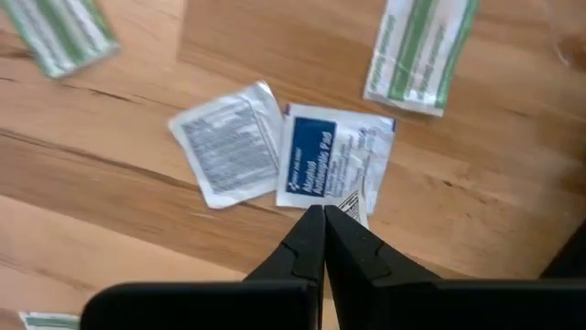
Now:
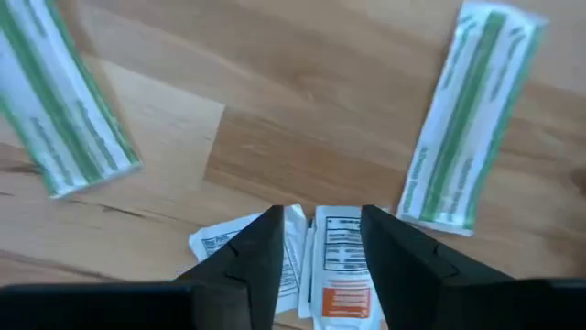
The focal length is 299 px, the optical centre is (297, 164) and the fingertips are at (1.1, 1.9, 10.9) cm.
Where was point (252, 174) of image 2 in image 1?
[220, 53]
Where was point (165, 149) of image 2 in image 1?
[138, 30]
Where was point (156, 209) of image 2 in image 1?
[138, 92]
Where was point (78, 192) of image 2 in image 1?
[68, 76]
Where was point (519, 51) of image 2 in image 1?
out of view
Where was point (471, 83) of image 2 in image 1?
out of view
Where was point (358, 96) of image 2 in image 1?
out of view
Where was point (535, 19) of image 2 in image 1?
out of view
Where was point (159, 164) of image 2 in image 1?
[135, 45]
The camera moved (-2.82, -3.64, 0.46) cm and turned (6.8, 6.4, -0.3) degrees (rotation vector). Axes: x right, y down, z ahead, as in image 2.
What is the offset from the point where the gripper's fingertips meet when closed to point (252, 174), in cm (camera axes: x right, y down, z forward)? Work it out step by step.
Same point in image 1: (220, 53)
Lens distortion: small
With the camera's turn undone = (220, 53) rotated by (-6.8, -6.4, 0.3) degrees = (187, 88)
Parallax in y = 88 - 174 = -86 px
Pixels from centre = 88 - 164 = -76 px
Depth = (focal length × move down - pixels from centre × move ahead) / parallax = (299 × (-3.64) - (-76) × 0.46) / (-86) = (-1088.36 - (-34.96)) / (-86) = -1053.4 / (-86) = 12.2 cm
Right of the camera = (x - centre x) × depth / focal length = (252 - 297) × 12.2 / 299 = -1.8 cm
Down from the camera = (y - centre y) × depth / focal length = (174 - 164) × 12.2 / 299 = 0.4 cm
From the fingertips = (right, down, depth) - fingertips = (-1.8, 0.4, 12.2) - (1.1, 1.9, 10.9) = (-2.9, -1.5, 1.3) cm
Between the fingers? no
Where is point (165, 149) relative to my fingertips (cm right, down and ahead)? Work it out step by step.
Same point in image 1: (138, 30)
Lens distortion: small
With the camera's turn undone = (138, 30) rotated by (-6.8, -6.4, 0.3) degrees = (102, 62)
Parallax in y = 62 - 149 = -87 px
Pixels from centre = 62 - 164 = -102 px
Depth = (focal length × move down - pixels from centre × move ahead) / parallax = (299 × (-3.64) - (-102) × 0.46) / (-87) = (-1088.36 - (-46.92)) / (-87) = -1041.44 / (-87) = 12.0 cm
Right of the camera = (x - centre x) × depth / focal length = (165 - 297) × 12.0 / 299 = -5.3 cm
Down from the camera = (y - centre y) × depth / focal length = (149 - 164) × 12.0 / 299 = -0.6 cm
From the fingertips = (right, down, depth) - fingertips = (-5.3, -0.6, 12.0) - (1.1, 1.9, 10.9) = (-6.4, -2.5, 1.1) cm
Between the fingers? no
